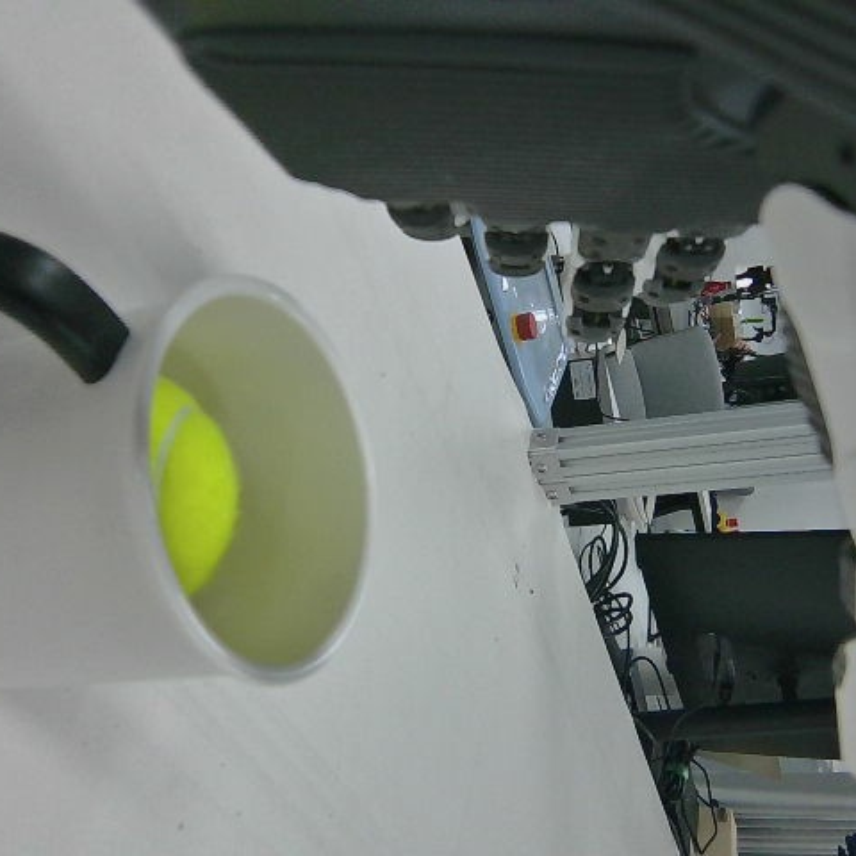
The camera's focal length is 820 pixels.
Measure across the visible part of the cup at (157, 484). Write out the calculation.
True size ≈ 8.0 cm
Edges: (157, 309), (157, 676)
Size in pixels = 676 - 309 = 367 px
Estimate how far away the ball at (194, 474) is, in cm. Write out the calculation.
True size ≈ 5.4 cm
Edges: (182, 390), (210, 577)
Size in pixels = sqrt((210 - 182)^2 + (577 - 390)^2) = 189 px
Distance = focal length * true size / size in pixels = 820 * 5.4 / 189 = 23.4 cm
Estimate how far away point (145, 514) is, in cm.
16.0
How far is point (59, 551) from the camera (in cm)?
16.6
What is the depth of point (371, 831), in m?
0.387
